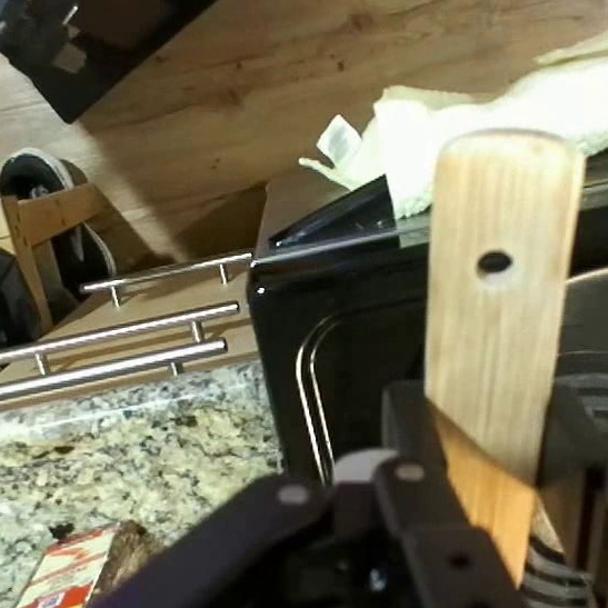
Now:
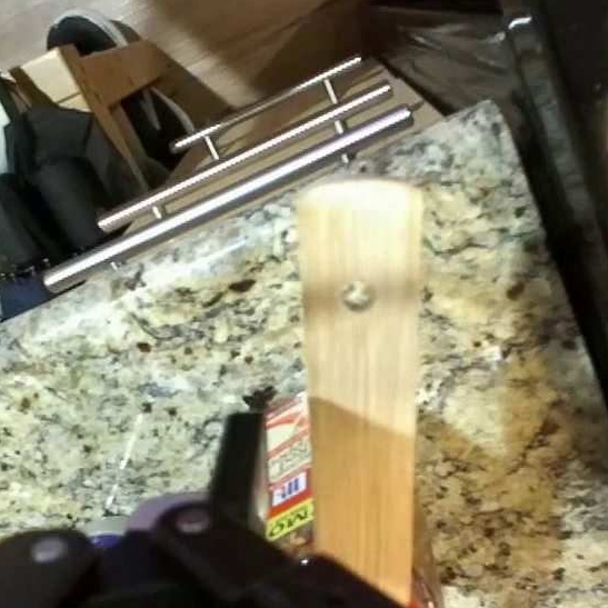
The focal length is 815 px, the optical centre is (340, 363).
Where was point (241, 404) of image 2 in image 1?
[47, 532]
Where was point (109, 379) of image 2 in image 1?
out of view
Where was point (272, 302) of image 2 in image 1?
[83, 465]
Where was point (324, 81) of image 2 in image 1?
[219, 266]
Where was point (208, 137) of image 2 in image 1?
[113, 287]
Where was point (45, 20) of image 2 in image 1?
[6, 147]
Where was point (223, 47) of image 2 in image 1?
[157, 203]
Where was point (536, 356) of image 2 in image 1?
hidden
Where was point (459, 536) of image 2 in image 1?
out of view
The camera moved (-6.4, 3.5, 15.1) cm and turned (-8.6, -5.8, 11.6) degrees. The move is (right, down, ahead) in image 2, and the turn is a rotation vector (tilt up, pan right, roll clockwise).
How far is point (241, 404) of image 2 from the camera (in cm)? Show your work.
Match in image 1: (47, 532)
Lens distortion: small
Without the rotation = (47, 532) rotated by (8.6, 5.8, -11.6) degrees = (168, 449)
Parallax in x = 168 - 241 = -73 px
Pixels from centre = 168 - 340 = -172 px
Depth = (focal length * move right - pixels from centre * move ahead) / parallax = (815 * (-6.4) - (-172) * 15.1) / (-73) = (-5216 - (-2597.2)) / (-73) = -2618.8 / (-73) = 35.9 cm
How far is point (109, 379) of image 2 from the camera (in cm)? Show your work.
Match in image 1: out of view, so can't triangulate
Estimated depth: about 34.6 cm
